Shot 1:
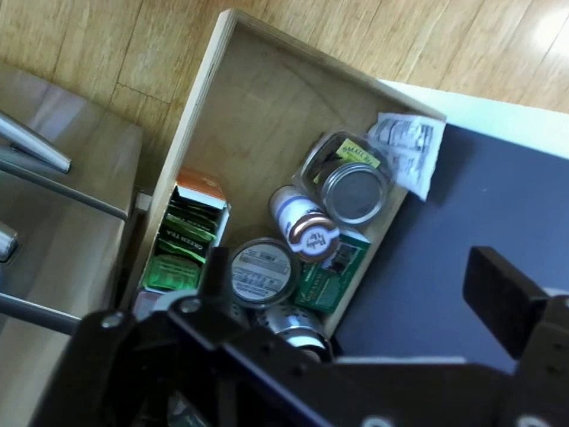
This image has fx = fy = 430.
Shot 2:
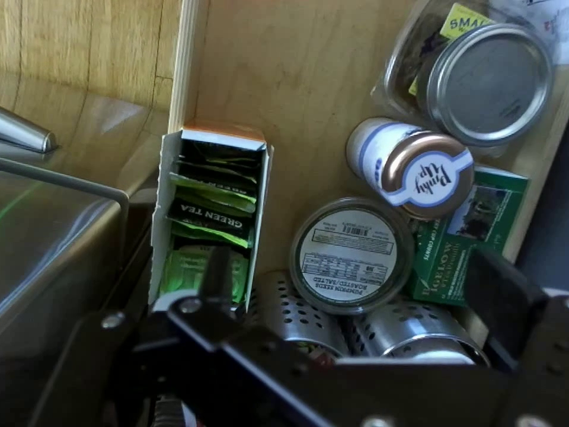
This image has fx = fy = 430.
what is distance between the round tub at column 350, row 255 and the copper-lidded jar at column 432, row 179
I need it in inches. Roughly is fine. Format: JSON {"value_in": 5}
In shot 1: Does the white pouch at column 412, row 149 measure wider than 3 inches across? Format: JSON {"value": true}
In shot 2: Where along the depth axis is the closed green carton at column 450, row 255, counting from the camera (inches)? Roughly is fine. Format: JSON {"value_in": 16}
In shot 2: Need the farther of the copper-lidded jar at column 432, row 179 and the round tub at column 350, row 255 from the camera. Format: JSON {"value": "round tub"}
